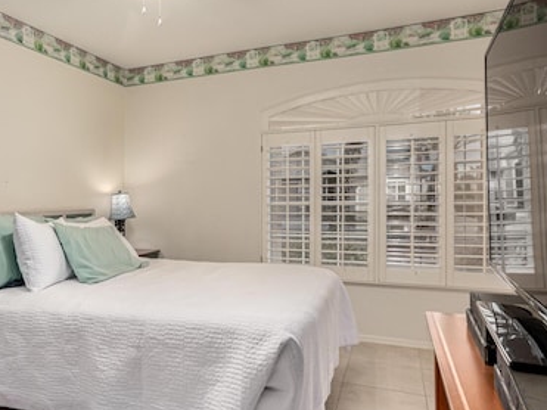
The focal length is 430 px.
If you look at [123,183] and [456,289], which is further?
[123,183]

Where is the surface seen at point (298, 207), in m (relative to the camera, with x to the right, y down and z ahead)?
(0.20, 0.02, 3.95)

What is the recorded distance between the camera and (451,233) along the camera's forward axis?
364cm

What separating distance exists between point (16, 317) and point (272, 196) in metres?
2.51

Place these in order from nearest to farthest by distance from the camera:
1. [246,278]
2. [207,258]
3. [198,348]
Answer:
[198,348], [246,278], [207,258]

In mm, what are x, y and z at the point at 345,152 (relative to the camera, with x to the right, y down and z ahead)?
(584, -444, 3862)

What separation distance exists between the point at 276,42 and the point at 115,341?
2.99 m

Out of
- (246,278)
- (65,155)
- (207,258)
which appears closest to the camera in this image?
(246,278)

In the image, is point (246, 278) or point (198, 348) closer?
point (198, 348)

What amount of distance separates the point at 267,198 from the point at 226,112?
2.99 feet

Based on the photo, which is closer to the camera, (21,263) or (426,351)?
(21,263)

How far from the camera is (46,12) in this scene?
295 cm

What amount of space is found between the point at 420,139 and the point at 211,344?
263 centimetres

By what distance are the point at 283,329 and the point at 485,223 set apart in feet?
7.72

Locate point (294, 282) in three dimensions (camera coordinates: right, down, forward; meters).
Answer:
(0.10, 0.45, 2.56)

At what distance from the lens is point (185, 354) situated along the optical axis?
178 cm

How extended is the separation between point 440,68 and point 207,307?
110 inches

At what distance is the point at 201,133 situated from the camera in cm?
421

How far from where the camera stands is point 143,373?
71.6 inches

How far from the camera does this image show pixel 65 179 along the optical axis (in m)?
3.53

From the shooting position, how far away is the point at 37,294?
2.10 meters

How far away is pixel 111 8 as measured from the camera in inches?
117

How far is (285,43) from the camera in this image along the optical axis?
13.0 feet
